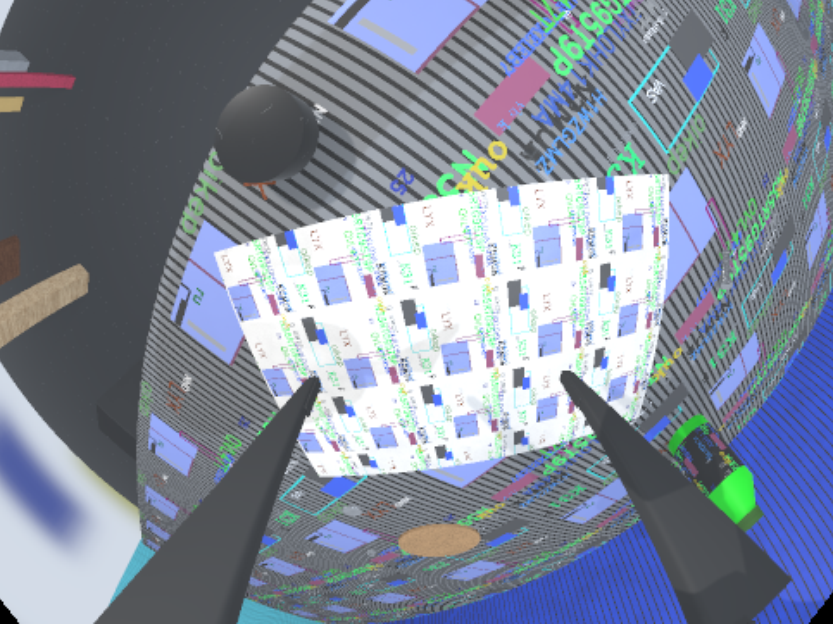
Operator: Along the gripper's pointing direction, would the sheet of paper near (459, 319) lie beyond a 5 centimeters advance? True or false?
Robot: true
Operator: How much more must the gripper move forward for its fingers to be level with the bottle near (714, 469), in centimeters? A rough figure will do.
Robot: 1 centimeter
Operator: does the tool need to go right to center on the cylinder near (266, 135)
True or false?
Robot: false
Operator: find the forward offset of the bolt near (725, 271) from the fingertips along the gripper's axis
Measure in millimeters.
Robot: 72 millimeters
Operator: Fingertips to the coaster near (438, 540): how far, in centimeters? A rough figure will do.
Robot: 31 centimeters
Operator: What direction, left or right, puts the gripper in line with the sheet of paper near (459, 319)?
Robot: right
